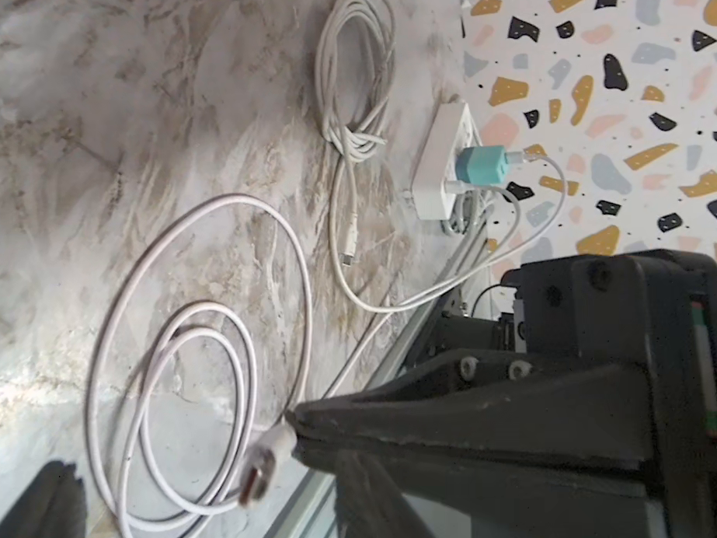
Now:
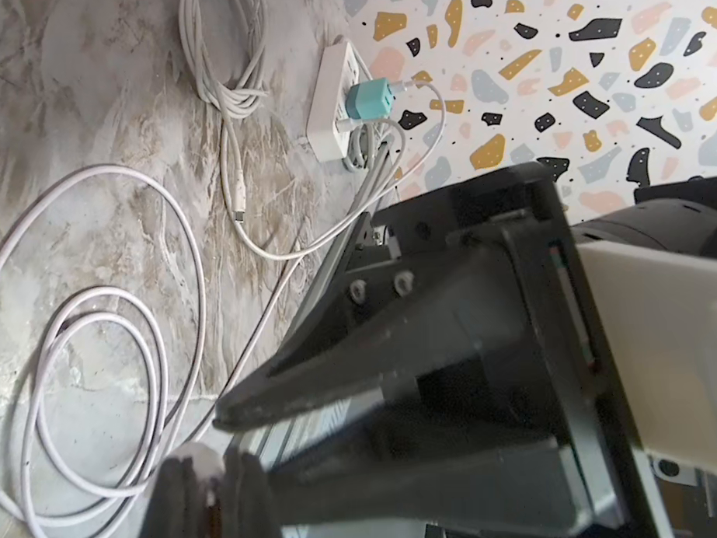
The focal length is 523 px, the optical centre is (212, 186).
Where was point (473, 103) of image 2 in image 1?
[589, 188]
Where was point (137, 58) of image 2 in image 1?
[274, 88]
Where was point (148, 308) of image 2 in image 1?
[248, 332]
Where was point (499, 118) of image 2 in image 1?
[617, 209]
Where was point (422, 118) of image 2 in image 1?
[529, 193]
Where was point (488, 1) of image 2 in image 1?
[623, 85]
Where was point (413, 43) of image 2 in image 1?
[531, 115]
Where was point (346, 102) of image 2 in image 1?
[457, 163]
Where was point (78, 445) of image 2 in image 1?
[170, 451]
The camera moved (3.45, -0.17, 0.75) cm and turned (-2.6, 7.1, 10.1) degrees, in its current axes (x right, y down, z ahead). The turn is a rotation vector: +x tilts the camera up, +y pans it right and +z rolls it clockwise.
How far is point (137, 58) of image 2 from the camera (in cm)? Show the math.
Match in image 1: (274, 88)
Lens distortion: small, but non-square pixels can throw off triangulation
Depth ≈ 34.7 cm
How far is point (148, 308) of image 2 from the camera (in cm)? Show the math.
Match in image 1: (248, 332)
Lens distortion: small, but non-square pixels can throw off triangulation
Depth ≈ 32.7 cm
